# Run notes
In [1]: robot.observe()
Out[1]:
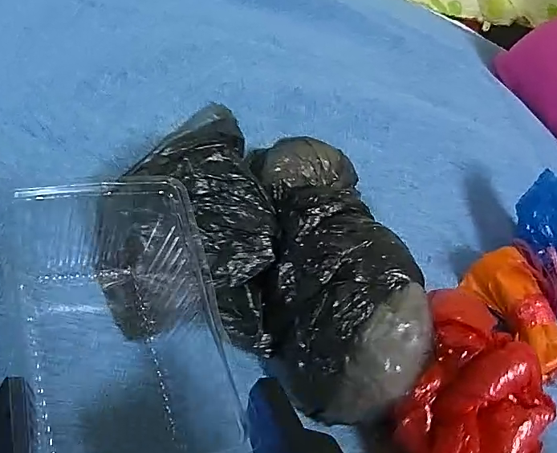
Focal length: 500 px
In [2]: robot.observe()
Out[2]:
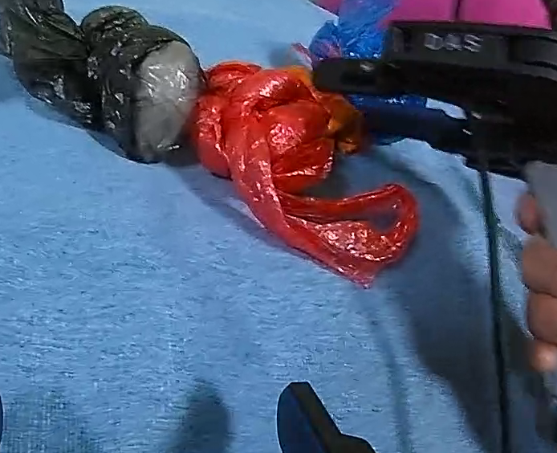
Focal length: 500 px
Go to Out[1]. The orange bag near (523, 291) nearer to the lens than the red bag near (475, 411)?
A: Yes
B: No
B
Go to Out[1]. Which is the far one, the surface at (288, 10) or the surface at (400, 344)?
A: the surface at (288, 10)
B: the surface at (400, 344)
A
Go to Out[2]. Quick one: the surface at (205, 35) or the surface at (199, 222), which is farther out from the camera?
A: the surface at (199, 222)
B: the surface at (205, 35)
B
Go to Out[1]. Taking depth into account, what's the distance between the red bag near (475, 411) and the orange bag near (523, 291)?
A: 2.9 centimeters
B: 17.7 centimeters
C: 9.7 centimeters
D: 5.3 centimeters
C
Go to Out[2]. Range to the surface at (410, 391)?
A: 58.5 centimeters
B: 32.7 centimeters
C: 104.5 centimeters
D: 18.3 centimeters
D
